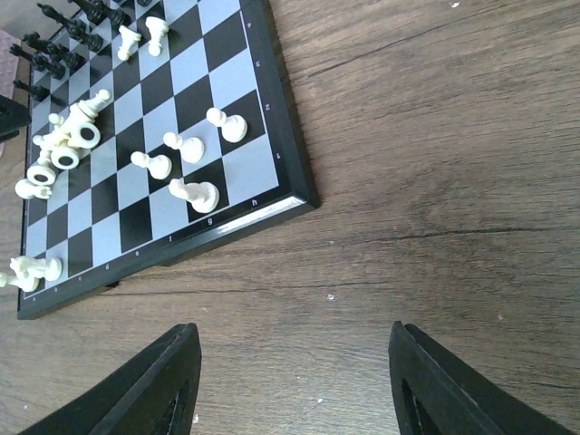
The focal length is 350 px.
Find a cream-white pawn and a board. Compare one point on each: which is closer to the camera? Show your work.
Cream-white pawn: pixel (158, 165), depth ≈ 22.5 cm
Board: pixel (111, 221), depth ≈ 25.1 cm
Compare the depths: 22.5 < 25.1
Answer: cream-white pawn
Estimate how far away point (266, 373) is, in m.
0.187
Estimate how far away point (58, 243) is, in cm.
28.2
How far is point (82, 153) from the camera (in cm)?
28.6
